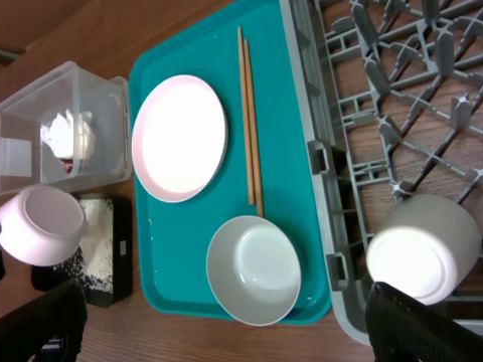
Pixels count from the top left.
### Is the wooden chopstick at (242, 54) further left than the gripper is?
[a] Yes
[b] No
b

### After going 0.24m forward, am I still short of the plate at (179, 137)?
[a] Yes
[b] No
a

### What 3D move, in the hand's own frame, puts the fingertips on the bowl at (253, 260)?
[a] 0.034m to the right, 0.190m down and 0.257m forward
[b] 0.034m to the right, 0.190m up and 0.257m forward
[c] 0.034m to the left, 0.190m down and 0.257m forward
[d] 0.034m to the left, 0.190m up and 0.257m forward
a

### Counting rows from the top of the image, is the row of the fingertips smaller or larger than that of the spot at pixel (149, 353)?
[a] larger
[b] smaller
b

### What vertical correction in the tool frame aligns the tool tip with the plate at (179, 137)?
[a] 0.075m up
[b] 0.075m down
b

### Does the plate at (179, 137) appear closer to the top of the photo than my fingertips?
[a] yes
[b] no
a

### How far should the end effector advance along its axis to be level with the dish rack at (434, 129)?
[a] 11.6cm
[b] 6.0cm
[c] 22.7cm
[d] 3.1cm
c

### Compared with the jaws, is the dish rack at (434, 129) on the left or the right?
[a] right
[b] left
a

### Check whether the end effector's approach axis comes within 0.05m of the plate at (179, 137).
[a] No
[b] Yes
a

